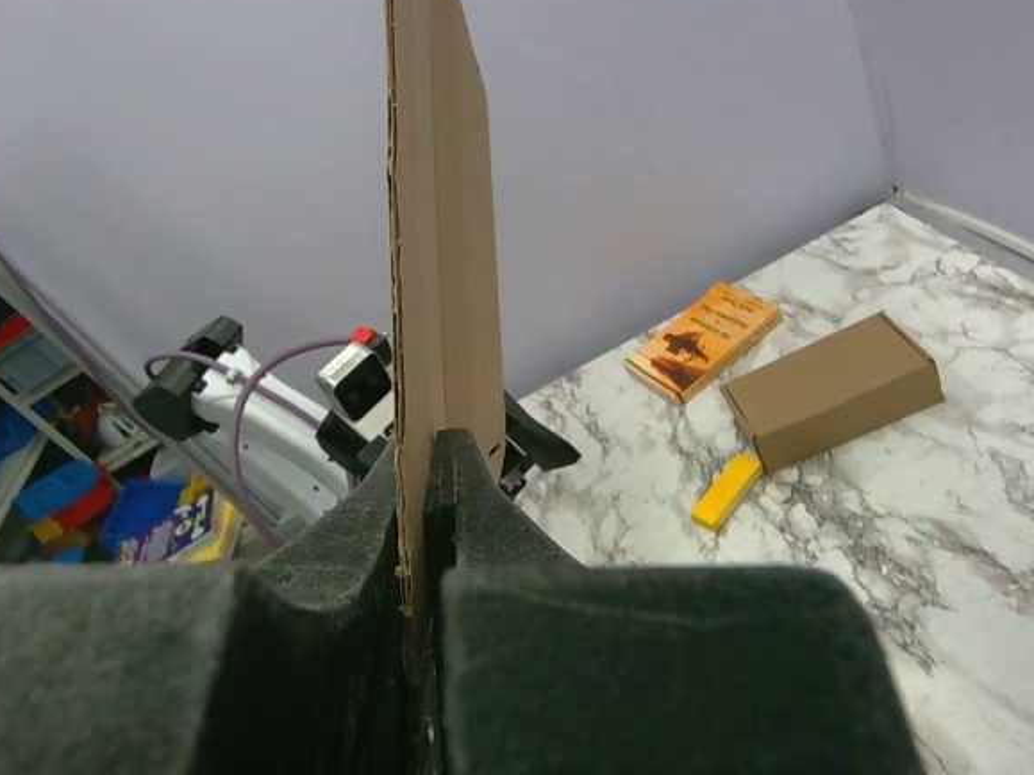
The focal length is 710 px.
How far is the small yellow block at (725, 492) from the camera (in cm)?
75.8
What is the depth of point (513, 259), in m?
0.953
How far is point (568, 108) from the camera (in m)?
0.859
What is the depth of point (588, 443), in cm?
88.6
